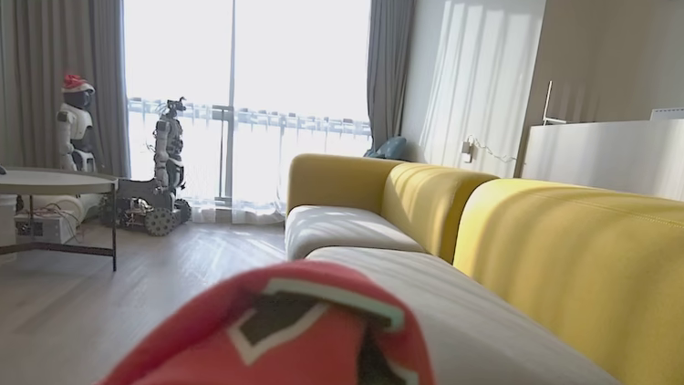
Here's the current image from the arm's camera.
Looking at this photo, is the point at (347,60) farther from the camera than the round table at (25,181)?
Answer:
Yes
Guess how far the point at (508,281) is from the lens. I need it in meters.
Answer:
Around 1.26 meters
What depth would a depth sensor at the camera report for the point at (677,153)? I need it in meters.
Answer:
Around 1.17 meters
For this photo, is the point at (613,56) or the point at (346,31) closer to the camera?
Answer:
The point at (613,56)
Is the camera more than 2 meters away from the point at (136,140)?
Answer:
Yes
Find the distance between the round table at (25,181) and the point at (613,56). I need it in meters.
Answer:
Around 2.55 meters
